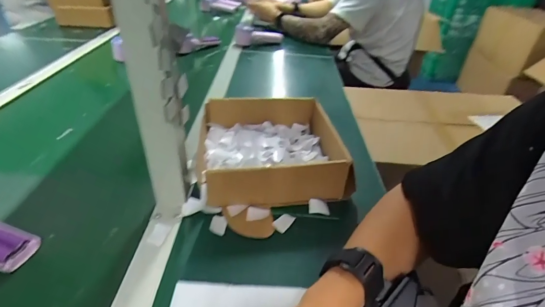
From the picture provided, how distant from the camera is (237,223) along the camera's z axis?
421mm

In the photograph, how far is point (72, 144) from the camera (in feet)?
1.815

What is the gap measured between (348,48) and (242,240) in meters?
1.149

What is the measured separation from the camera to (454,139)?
0.820m

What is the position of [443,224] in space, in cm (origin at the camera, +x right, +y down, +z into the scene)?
(17.1, 7.1, 31.5)

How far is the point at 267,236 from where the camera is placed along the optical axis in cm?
41.1

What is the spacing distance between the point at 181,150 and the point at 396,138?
62.2 centimetres

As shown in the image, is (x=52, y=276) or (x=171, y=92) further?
(x=52, y=276)

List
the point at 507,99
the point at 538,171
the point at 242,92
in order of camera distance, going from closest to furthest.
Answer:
1. the point at 538,171
2. the point at 507,99
3. the point at 242,92

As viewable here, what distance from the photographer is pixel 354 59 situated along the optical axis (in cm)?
126.5

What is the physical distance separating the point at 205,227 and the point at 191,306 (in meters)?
0.104

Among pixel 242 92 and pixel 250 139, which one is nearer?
pixel 250 139

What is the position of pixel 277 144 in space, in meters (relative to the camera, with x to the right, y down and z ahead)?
(0.008, -0.015, 0.539)

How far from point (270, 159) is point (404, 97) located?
24.89 inches

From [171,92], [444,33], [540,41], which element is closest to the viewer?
[171,92]

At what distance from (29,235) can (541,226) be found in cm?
50.5

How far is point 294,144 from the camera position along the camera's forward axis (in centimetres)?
56.9

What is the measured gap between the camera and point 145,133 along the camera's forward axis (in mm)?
369

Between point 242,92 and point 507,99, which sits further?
point 242,92

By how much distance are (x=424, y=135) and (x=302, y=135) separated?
41.9cm

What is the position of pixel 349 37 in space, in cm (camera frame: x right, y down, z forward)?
(30.3, -45.8, 124.3)

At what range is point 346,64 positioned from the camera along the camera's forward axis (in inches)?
49.33

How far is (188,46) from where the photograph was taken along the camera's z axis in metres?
0.981
